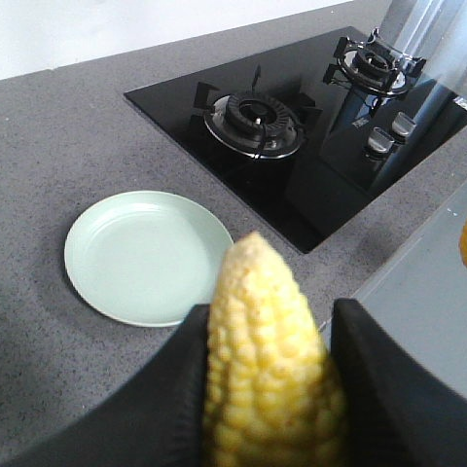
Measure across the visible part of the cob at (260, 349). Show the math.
Actual span ≈ 2.3 cm
Opposite edges: (208, 348), (327, 352)
Apparent span = √((327 − 208)² + (352 − 348)²) = 119 px
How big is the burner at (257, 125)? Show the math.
Actual span ≈ 16.1 cm
Opposite edges: (213, 104), (299, 146)
Apparent span = √((299 − 213)² + (146 − 104)²) = 96 px
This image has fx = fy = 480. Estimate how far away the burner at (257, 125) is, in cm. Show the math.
Distance from the camera = focal length × actual span ÷ apparent span = 480 × 16.1 ÷ 96 = 80.5 cm
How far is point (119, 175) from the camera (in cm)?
66.5
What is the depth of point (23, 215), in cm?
57.5
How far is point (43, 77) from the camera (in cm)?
75.9
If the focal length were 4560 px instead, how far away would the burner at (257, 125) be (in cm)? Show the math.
Distance from the camera = focal length × actual span ÷ apparent span = 4560 × 16.1 ÷ 96 = 764.8 cm
